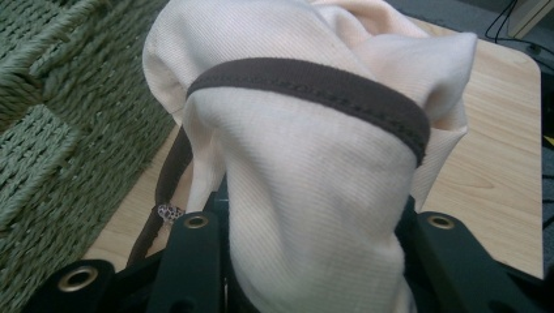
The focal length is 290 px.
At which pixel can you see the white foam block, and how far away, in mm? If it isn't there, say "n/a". n/a
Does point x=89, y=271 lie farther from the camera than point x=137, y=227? no
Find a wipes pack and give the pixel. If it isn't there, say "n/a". n/a
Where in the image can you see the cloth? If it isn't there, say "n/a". x=307, y=162
